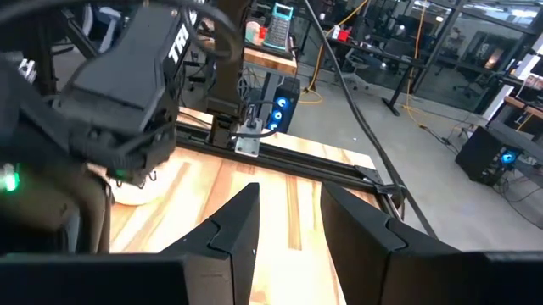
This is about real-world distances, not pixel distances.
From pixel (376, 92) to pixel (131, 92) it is 519 cm.
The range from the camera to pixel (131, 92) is 19 cm.
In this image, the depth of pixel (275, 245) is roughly 43 cm.
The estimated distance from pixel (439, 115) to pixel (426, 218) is 350 cm.
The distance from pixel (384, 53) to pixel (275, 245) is 379 cm.
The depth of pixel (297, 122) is 300 cm.
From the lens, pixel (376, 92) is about 488 cm away.
